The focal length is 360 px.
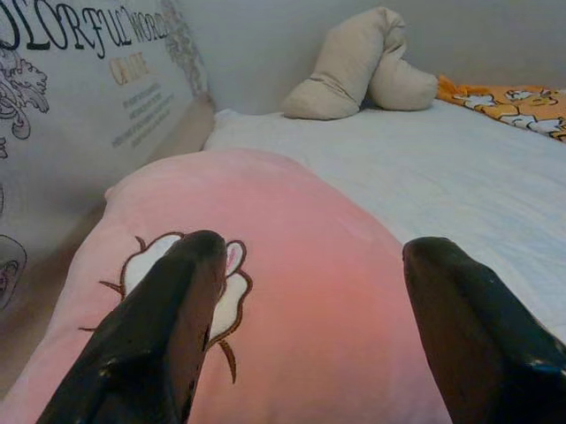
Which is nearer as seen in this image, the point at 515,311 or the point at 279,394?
the point at 515,311

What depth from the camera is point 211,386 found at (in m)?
0.16

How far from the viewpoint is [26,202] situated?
33.9 cm

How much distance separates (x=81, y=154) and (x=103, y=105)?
11.5 cm

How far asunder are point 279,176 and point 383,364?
19.7 centimetres

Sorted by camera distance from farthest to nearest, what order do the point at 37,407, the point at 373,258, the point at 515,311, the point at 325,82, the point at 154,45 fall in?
the point at 325,82, the point at 154,45, the point at 373,258, the point at 37,407, the point at 515,311

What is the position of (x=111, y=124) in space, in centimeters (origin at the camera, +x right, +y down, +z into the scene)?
(-25.5, -13.0, 52.9)

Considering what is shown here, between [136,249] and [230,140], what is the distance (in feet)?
2.47

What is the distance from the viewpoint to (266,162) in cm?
37.2

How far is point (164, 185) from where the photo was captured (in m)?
0.30

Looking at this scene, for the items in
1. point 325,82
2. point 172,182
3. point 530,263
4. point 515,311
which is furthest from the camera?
point 325,82

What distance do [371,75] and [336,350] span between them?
1.08 meters

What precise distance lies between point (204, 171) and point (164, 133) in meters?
0.47

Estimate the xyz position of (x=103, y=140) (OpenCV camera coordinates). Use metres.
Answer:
(-0.250, -0.099, 0.496)

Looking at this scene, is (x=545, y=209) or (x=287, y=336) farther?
(x=545, y=209)

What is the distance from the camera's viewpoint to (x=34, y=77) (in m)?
0.38

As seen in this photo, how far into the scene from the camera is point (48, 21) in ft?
1.44

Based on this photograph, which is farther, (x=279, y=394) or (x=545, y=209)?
(x=545, y=209)

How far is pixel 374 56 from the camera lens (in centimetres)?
107.5

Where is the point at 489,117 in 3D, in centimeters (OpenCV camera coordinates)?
(56.9, -26.2, 98.3)

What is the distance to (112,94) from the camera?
1.811 feet

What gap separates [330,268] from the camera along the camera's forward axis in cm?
21.3

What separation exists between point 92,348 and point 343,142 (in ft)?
2.78
